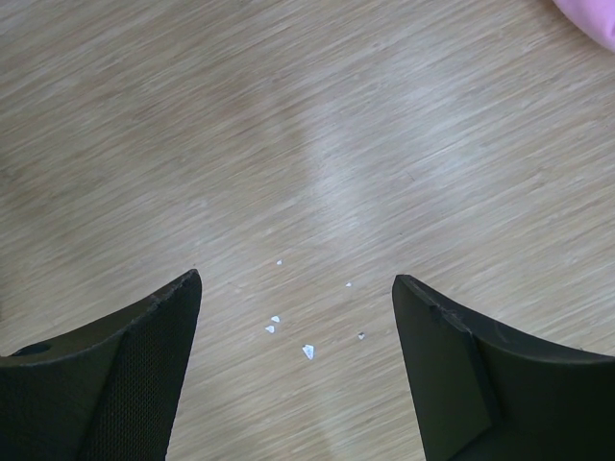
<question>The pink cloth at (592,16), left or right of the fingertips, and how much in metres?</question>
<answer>0.185m to the right</answer>
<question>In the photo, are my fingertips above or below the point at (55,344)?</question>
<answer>above</answer>
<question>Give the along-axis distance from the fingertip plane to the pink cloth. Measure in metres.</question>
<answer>0.174m</answer>
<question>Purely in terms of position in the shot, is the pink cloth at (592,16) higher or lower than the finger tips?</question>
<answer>higher</answer>
